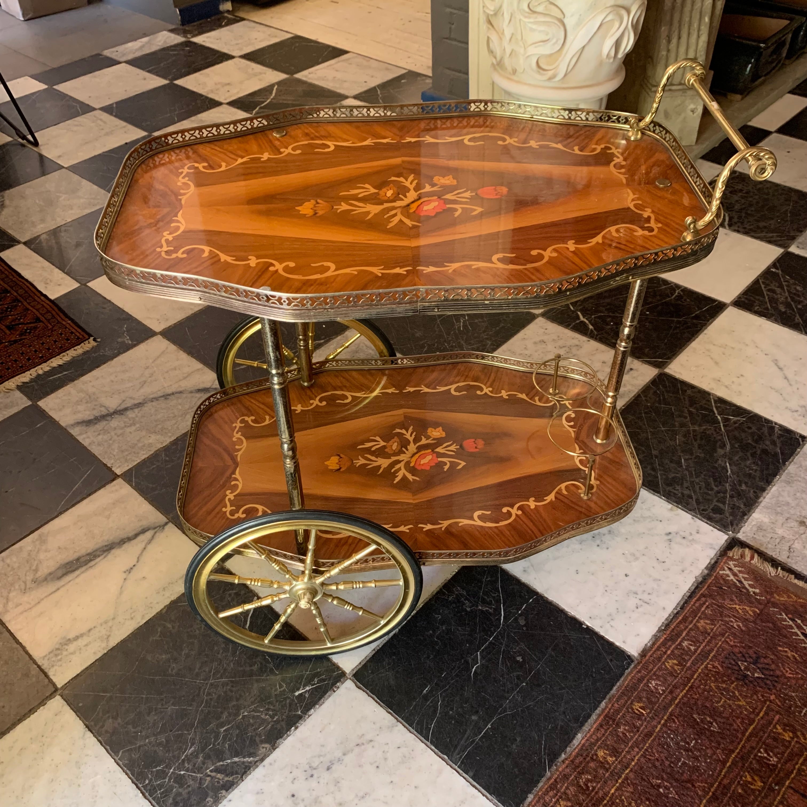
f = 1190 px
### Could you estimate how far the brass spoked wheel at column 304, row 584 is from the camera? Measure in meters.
Looks like 1.405 m.

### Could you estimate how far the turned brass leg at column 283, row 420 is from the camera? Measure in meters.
Looks like 1.349 m.

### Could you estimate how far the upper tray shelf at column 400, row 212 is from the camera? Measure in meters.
Looks like 1.323 m.

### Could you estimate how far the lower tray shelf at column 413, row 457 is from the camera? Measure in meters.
Looks like 1.583 m.

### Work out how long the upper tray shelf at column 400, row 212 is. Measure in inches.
I make the upper tray shelf at column 400, row 212 about 26.7 in.

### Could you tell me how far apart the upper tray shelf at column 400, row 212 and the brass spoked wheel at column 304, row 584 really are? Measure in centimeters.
Approximately 44.9 cm.

